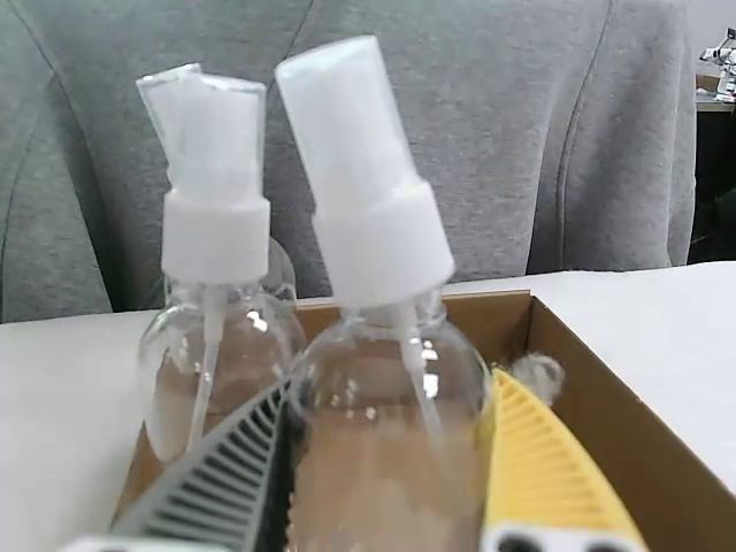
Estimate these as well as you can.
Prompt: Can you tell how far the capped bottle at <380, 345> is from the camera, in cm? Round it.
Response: 10

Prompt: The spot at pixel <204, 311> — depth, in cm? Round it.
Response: 12

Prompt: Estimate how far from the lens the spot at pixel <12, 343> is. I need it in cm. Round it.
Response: 29

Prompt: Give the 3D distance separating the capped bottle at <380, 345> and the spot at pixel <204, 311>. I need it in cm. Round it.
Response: 5

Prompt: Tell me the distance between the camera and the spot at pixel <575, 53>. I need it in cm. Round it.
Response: 34

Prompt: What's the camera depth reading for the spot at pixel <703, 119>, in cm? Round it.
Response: 174

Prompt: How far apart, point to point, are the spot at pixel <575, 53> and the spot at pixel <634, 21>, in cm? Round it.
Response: 6

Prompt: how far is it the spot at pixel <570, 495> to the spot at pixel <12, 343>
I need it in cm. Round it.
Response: 31

